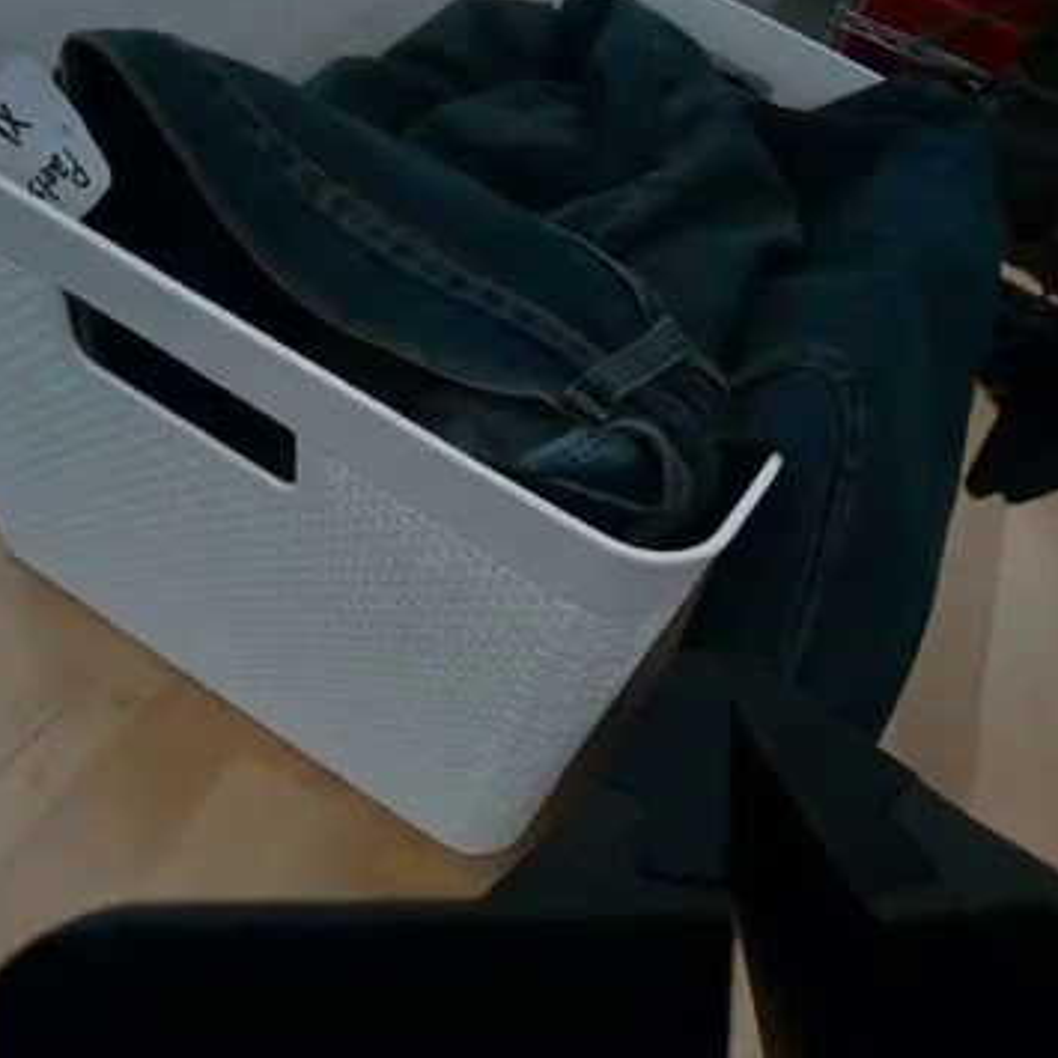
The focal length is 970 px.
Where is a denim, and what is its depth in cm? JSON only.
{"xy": [520, 219], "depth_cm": 28.7}
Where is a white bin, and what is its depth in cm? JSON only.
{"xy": [400, 609], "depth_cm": 27.2}
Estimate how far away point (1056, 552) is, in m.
0.64
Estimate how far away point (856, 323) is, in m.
0.30
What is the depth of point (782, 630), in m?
0.29
